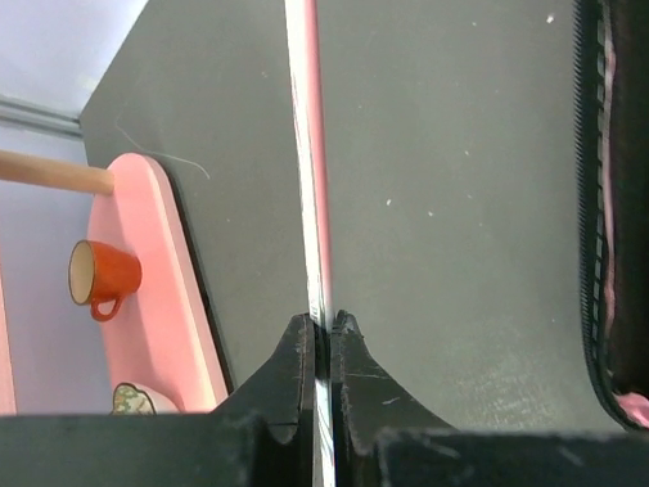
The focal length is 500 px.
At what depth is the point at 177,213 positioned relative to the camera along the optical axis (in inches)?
21.10

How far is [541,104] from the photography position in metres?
0.285

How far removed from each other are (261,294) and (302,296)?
0.051m

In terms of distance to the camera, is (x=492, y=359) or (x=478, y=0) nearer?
(x=492, y=359)

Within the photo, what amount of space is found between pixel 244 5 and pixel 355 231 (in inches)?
10.38

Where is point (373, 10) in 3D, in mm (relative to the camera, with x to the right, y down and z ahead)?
(36, -171, 375)

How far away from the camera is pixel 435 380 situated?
1.037 ft

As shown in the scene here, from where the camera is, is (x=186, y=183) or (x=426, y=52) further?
(x=186, y=183)

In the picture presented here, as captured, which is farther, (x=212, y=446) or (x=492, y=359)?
(x=492, y=359)

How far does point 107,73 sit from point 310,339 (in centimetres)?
68.7

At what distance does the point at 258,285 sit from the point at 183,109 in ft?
0.756

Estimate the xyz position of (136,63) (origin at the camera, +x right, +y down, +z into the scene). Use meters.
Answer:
(-0.234, -0.224, 0.632)

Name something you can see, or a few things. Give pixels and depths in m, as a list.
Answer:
- orange cup (99, 279): 0.483 m

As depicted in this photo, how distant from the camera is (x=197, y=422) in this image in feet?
0.110

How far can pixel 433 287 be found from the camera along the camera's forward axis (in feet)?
1.057

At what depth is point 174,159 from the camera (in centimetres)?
55.1

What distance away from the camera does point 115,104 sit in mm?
665

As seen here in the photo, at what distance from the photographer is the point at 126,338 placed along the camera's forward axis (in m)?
0.536
